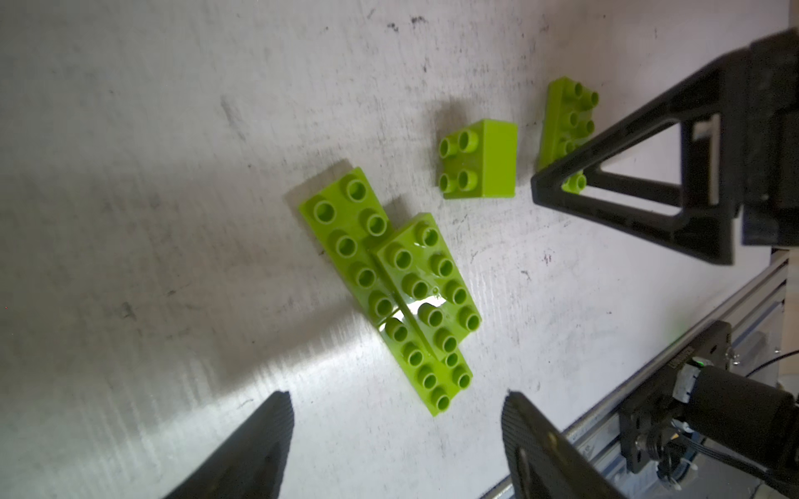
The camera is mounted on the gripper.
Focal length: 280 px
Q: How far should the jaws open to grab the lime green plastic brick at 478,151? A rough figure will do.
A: About 3 cm
